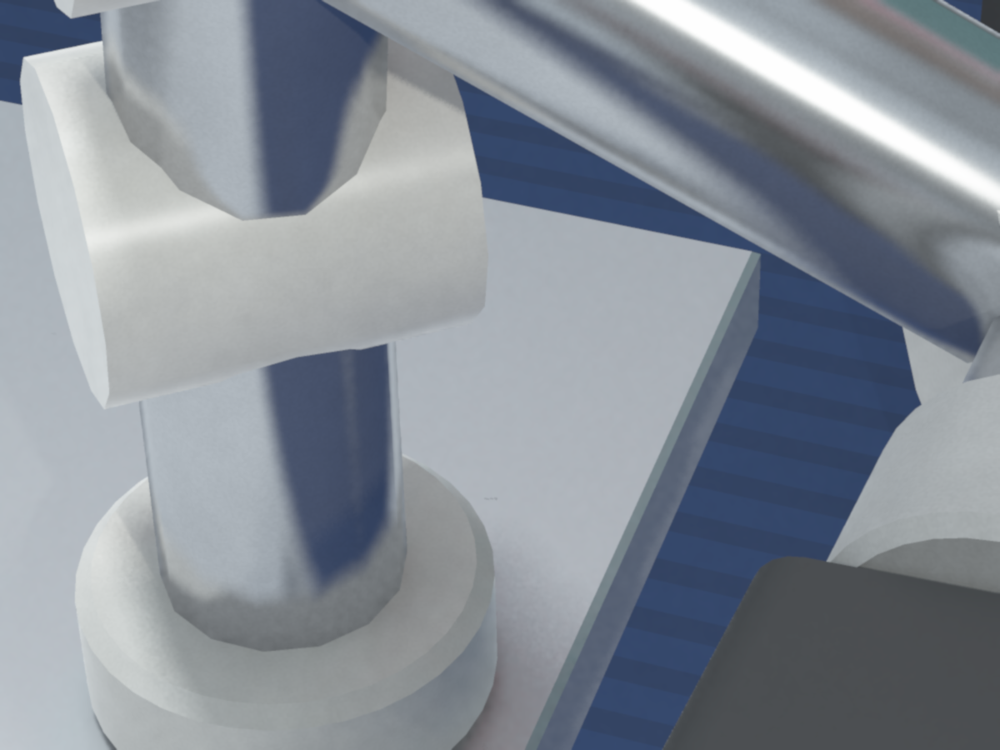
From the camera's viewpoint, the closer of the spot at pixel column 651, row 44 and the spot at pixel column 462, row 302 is the spot at pixel column 651, row 44.
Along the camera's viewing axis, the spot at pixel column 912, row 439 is 0.562 meters out.
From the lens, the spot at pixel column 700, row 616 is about 1.804 meters away.
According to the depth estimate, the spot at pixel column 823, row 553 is 1.838 meters from the camera.
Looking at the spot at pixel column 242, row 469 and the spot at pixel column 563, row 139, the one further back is the spot at pixel column 563, row 139.
